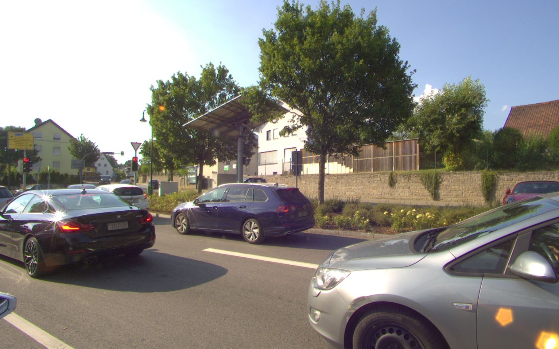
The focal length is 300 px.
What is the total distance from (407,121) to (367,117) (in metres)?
1.28

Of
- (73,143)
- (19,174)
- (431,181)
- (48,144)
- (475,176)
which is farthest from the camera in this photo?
(48,144)

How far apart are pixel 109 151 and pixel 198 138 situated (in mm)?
39315

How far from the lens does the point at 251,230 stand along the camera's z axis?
24.4 ft

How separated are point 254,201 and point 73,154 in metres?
68.6

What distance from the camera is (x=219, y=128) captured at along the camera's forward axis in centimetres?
1599

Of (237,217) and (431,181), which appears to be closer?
(237,217)

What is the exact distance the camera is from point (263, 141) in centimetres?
4384

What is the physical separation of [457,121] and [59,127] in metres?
69.6

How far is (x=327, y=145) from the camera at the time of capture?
429 inches

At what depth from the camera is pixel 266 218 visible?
23.6 feet

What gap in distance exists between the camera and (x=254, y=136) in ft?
64.2

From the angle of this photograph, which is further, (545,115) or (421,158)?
(545,115)

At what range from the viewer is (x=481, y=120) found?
2077 centimetres

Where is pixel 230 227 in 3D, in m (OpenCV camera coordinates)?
(-1.28, 1.32, 7.80)

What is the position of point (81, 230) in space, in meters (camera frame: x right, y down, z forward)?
(-3.06, 0.84, 4.69)

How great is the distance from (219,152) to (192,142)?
169 centimetres

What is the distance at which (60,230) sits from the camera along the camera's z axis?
15.4 feet

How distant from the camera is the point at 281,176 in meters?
33.3

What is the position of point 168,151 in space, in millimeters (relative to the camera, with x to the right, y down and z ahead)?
(-6464, -1273, 17736)

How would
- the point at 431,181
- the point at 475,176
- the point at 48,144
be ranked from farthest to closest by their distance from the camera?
1. the point at 48,144
2. the point at 431,181
3. the point at 475,176

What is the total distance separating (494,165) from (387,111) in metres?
16.0

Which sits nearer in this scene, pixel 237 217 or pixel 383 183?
pixel 237 217
